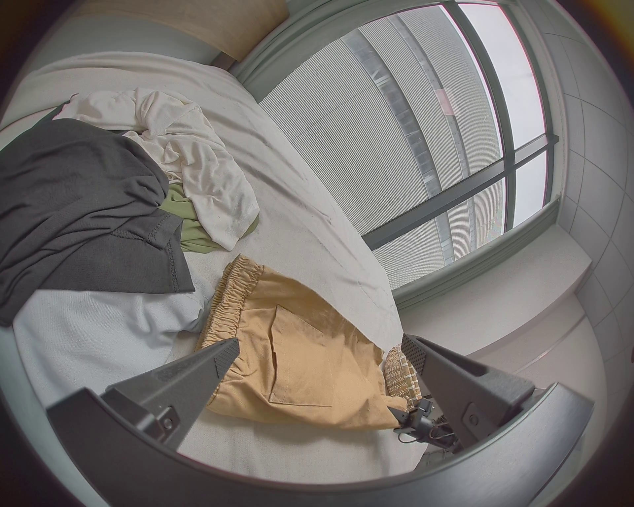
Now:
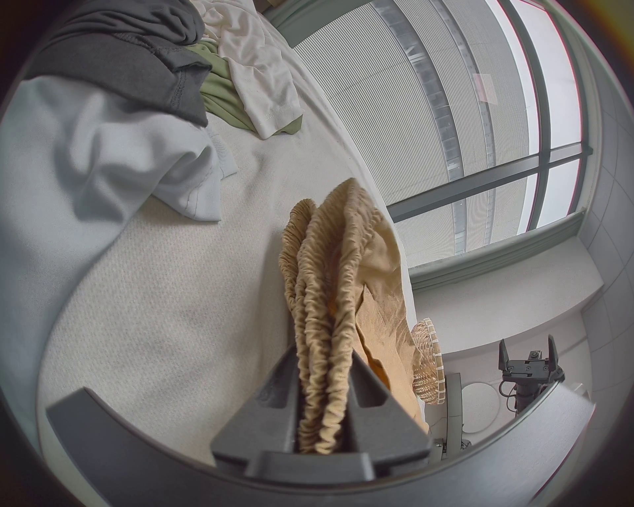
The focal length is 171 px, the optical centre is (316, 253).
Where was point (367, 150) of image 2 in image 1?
[337, 188]
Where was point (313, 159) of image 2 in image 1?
[271, 246]
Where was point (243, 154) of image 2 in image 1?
[217, 275]
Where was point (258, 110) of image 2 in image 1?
[222, 234]
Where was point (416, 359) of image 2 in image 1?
[388, 382]
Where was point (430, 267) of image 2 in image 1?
[415, 285]
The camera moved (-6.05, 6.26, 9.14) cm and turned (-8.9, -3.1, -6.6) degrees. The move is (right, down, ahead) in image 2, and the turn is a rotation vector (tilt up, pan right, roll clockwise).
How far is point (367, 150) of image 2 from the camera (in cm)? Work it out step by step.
Match in image 1: (337, 188)
Lens distortion: too large to triangulate
Estimated depth ≈ 101.4 cm
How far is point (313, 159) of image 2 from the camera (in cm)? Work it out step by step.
Match in image 1: (271, 246)
Lens distortion: too large to triangulate
Estimated depth ≈ 22.9 cm
